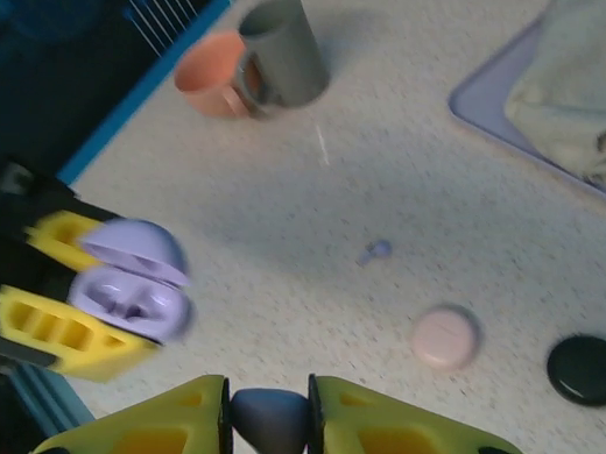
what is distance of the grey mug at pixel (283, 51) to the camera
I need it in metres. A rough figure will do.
0.52 metres.

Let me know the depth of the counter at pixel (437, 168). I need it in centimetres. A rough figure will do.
46 centimetres.

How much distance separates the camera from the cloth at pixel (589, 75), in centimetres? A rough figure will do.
41 centimetres.

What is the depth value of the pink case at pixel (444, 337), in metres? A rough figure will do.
0.35 metres.

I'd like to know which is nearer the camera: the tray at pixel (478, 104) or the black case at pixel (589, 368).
The black case.

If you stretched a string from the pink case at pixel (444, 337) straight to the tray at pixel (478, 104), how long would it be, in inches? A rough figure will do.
10 inches.

